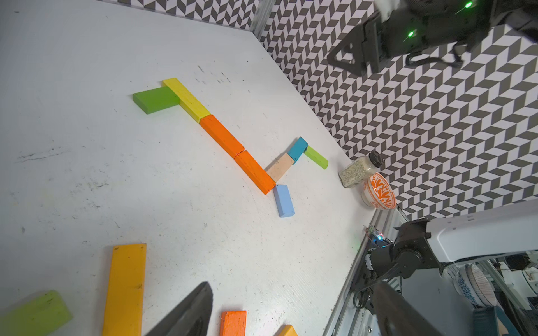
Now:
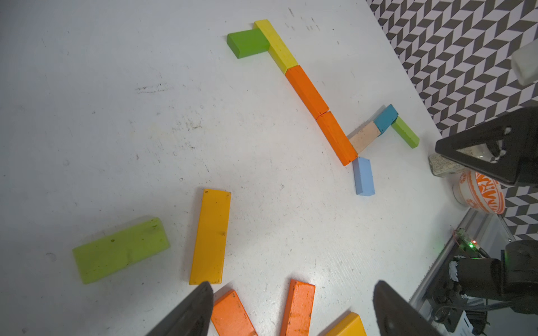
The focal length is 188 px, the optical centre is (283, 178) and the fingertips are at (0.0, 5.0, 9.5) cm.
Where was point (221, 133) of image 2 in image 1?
[132, 186]
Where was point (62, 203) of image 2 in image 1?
out of view
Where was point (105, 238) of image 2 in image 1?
out of view
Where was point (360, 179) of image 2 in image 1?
[280, 203]
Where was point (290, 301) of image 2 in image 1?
[222, 334]
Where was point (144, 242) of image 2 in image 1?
[36, 322]
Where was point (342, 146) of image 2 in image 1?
[260, 178]
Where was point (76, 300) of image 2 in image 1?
out of view
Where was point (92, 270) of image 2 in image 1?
out of view
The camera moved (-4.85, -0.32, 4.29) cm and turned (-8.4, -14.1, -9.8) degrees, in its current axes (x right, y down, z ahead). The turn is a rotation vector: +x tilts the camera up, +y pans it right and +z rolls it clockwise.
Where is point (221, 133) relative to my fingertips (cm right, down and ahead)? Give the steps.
Same point in image 1: (132, 186)
Lens distortion: small
Without the rotation = (132, 186) rotated by (8.4, 14.1, 9.8) degrees = (198, 140)
Disparity in x = 198 - 221 = -23 px
Pixels from centre = 198 - 283 = -85 px
Depth = (focal length * move right - pixels from centre * move ahead) / disparity = (188 * (-4.85) - (-85) * 4.29) / (-23) = (-911.8 - (-364.65)) / (-23) = -547.15 / (-23) = 23.8 cm
Right of the camera ~ -7.8 cm
Down from the camera ~ -5.4 cm
Offset = (right, down, depth) - fingertips = (-7.8, -5.4, 23.8) - (0.0, 5.0, 9.5) = (-7.8, -10.4, 14.3) cm
Between the fingers? no
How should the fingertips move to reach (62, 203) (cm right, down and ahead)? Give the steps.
Same point in image 1: out of view, so can't triangulate
Depth by eye ~ 16.5 cm
Right of the camera ~ -19.5 cm
Down from the camera ~ 2.0 cm
Offset = (right, down, depth) - fingertips = (-19.5, 2.0, 16.5) - (0.0, 5.0, 9.5) = (-19.5, -3.0, 7.0) cm
Between the fingers? no
